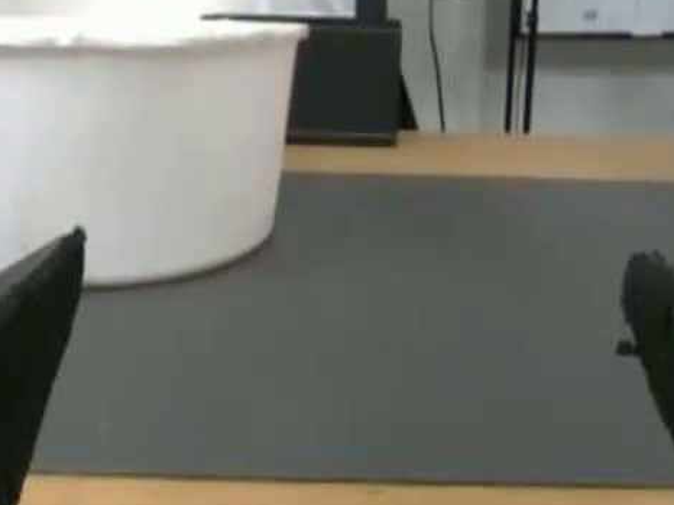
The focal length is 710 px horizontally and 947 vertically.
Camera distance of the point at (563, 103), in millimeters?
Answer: 2959 millimeters
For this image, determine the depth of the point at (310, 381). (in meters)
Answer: 0.272 meters
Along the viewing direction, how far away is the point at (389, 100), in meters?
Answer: 0.704 meters
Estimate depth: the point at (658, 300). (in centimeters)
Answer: 11.7 centimeters
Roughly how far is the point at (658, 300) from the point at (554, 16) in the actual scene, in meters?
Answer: 2.842 meters
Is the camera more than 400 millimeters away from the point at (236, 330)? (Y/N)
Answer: N
